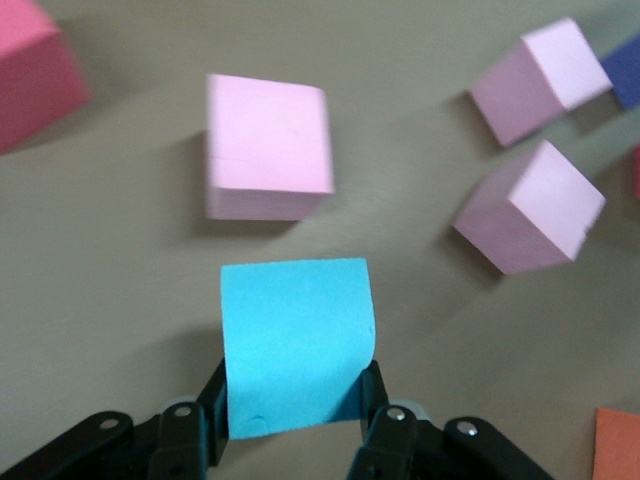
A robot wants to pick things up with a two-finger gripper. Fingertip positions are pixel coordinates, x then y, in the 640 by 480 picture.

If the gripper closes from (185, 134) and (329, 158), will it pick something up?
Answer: Yes

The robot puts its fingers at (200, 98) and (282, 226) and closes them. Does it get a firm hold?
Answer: Yes

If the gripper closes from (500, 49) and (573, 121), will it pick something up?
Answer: Yes

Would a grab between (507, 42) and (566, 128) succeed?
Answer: Yes

